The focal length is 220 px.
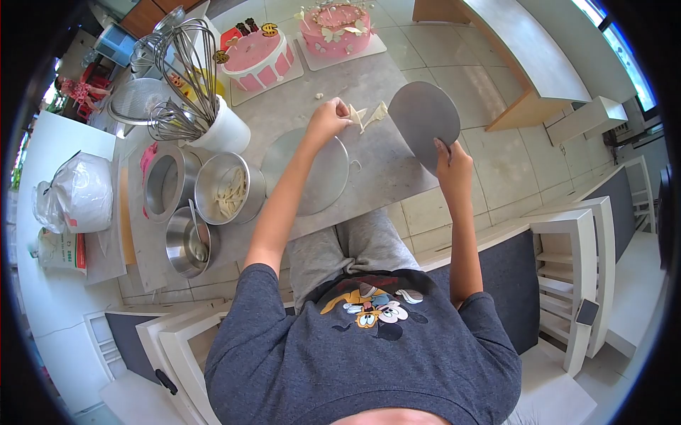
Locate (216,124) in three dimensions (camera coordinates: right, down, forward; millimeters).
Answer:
(-230, -177, 327)

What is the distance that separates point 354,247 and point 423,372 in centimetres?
36.3

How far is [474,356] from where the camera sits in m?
0.168

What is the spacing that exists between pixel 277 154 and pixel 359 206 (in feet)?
0.702

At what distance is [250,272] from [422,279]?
0.284 m

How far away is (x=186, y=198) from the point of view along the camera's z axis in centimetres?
40.8

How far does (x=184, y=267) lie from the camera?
0.405 m

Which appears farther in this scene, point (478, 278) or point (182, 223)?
point (182, 223)

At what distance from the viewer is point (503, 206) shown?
821 millimetres

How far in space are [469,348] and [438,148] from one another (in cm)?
29.2

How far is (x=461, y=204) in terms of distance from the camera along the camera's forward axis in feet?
0.979

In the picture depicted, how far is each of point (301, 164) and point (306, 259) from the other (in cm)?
21.4

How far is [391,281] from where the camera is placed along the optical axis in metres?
0.386

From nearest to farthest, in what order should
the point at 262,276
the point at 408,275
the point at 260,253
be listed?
the point at 262,276, the point at 260,253, the point at 408,275

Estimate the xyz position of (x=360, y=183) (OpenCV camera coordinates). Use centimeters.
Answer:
(3.8, -7.3, 43.1)

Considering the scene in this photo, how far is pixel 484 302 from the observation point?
26.5 centimetres

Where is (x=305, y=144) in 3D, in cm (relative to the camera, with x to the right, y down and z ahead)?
(-5.8, -12.1, 33.3)

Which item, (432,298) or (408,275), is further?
(408,275)

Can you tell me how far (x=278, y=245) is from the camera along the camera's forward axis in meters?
0.338

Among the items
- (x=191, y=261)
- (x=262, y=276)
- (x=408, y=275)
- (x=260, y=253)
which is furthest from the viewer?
(x=191, y=261)

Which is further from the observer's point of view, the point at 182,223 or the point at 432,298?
the point at 182,223

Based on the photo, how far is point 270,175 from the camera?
454mm

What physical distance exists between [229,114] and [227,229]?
10.07 inches
